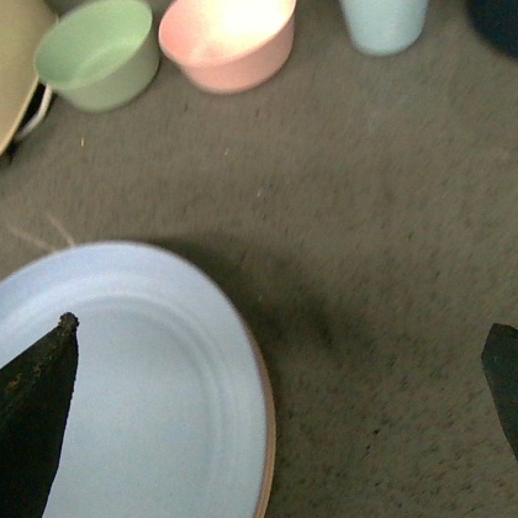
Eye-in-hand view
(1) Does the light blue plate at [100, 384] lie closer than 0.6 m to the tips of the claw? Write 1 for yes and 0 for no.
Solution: 1
